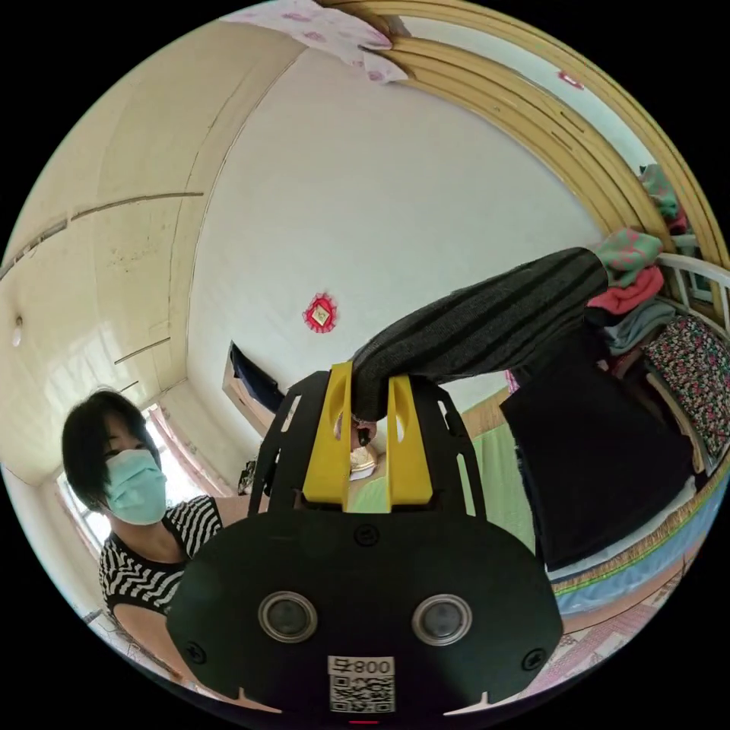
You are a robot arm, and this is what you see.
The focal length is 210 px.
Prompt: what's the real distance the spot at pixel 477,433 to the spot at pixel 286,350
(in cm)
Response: Close to 140.8 centimetres.

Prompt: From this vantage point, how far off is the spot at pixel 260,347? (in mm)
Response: The spot at pixel 260,347 sits about 1689 millimetres away.

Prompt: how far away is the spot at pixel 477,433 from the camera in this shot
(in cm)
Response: About 99.1 centimetres from the camera.

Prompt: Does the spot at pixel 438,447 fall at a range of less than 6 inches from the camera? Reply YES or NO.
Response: YES

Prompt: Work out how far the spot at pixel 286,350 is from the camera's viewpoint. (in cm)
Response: Approximately 156.7 centimetres.

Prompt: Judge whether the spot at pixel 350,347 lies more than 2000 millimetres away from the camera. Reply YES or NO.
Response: NO

